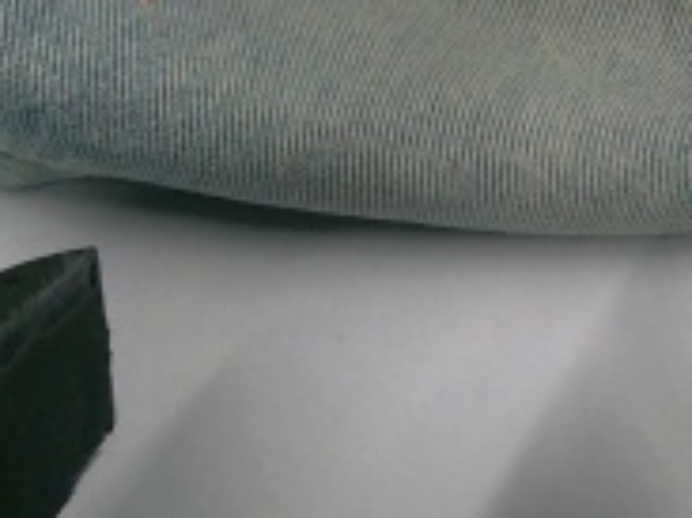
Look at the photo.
less depth (the point at x=640, y=315 vs the point at x=251, y=153) ... the point at x=251, y=153
sensor-to-point at x=444, y=130 distance ... 11.5 centimetres
depth to the point at x=20, y=81 ... 10.8 centimetres
sensor-to-point at x=603, y=436 distance ... 12.3 centimetres
the point at x=640, y=315 → the point at x=444, y=130 length ... 4.8 centimetres
